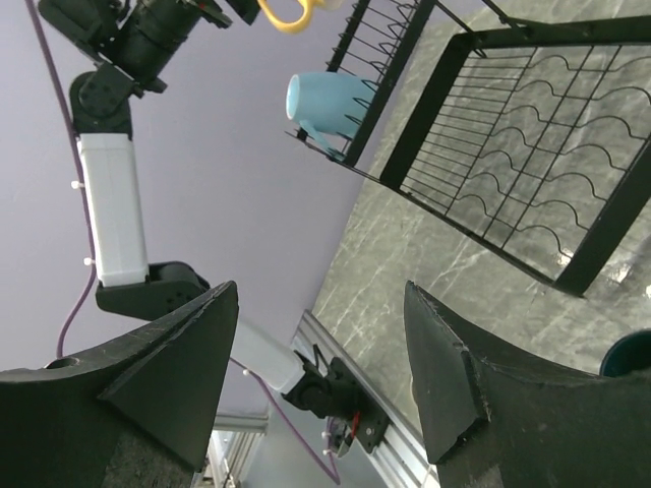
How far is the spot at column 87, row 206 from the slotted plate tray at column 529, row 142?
22.4 inches
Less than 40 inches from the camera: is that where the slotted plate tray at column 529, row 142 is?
yes
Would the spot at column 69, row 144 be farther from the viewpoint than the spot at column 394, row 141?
no
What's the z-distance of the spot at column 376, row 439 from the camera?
24.8 inches
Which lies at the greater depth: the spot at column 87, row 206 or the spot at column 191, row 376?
the spot at column 87, row 206
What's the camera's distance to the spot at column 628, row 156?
16.7 inches
